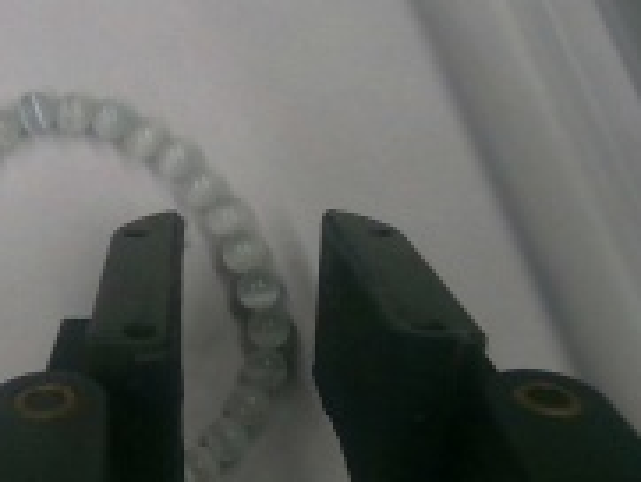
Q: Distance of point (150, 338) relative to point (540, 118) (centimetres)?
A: 7.9 cm
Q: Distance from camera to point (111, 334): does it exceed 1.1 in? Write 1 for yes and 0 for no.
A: 1
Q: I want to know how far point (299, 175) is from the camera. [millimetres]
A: 118 mm
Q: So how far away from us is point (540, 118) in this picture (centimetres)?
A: 12.5 cm
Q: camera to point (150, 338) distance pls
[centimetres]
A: 6.9 cm
